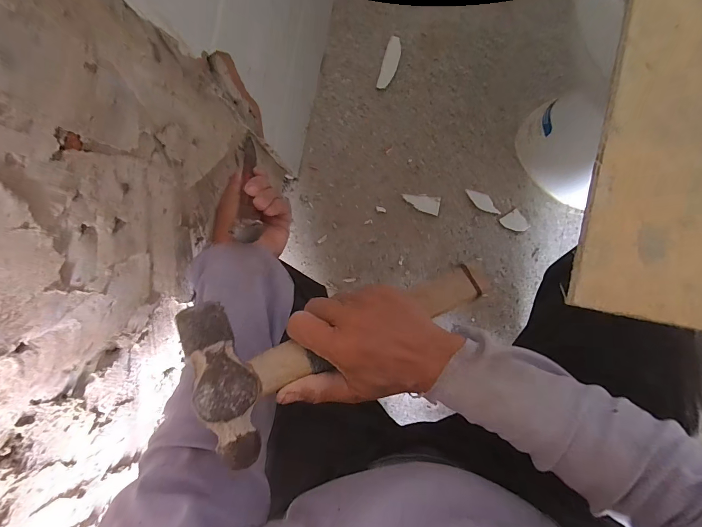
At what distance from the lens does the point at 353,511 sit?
25.5 cm

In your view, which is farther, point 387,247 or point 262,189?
point 387,247

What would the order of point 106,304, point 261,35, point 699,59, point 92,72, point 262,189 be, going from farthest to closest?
1. point 261,35
2. point 262,189
3. point 106,304
4. point 92,72
5. point 699,59

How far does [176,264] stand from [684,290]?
15.84 inches

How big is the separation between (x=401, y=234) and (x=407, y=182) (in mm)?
98

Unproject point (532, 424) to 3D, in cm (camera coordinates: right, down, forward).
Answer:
(13.1, 11.7, 24.2)

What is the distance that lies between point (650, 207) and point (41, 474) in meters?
0.44

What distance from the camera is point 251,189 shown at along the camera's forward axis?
0.36 metres

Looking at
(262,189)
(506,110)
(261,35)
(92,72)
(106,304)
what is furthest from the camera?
(261,35)

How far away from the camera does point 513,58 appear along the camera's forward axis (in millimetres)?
622

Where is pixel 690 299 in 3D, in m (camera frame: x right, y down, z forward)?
(0.190, 0.020, 0.188)

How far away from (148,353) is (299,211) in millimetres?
391

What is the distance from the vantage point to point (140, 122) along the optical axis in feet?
0.88

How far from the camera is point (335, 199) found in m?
0.65

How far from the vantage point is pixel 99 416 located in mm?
279

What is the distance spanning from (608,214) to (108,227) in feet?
1.12

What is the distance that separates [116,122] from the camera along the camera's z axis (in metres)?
0.25

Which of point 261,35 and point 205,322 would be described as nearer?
point 205,322

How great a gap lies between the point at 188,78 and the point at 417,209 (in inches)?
16.54

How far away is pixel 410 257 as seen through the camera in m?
0.63

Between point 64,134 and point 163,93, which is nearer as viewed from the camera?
point 64,134

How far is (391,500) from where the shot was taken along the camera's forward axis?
0.27 metres

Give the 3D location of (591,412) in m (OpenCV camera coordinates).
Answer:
(0.174, 0.108, 0.242)
